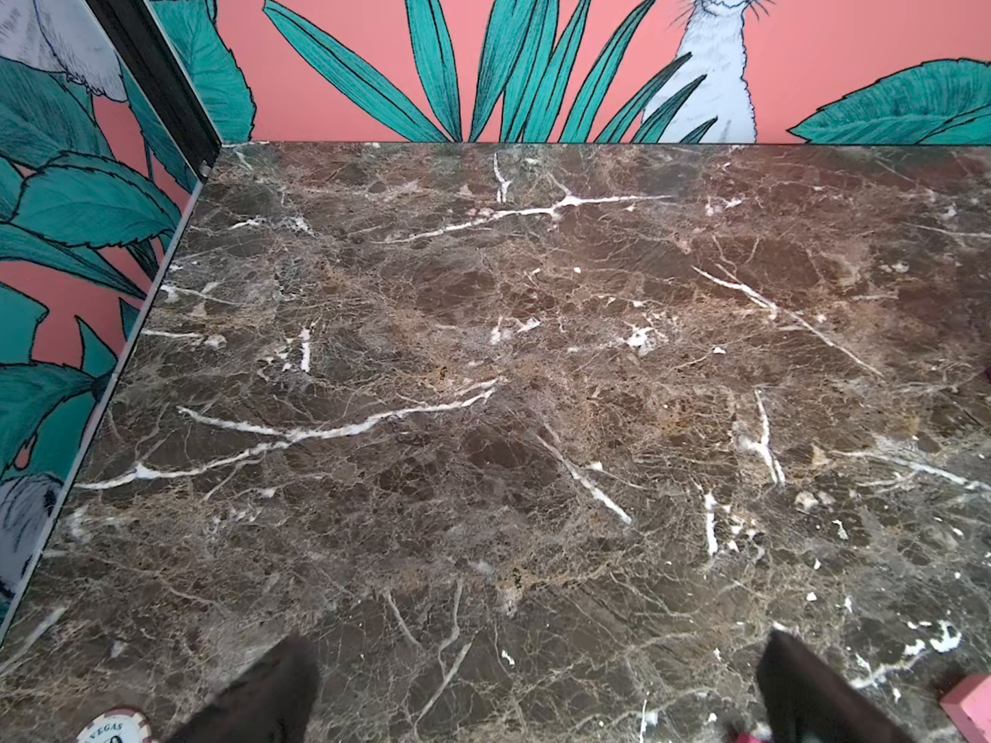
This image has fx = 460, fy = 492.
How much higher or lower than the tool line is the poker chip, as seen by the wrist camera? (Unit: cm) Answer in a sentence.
Nudge it 16.9 cm down.
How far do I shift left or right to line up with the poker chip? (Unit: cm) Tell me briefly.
For the poker chip: 21.7 cm to the left.
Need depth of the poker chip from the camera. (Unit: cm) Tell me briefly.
Looks like 23.8 cm.
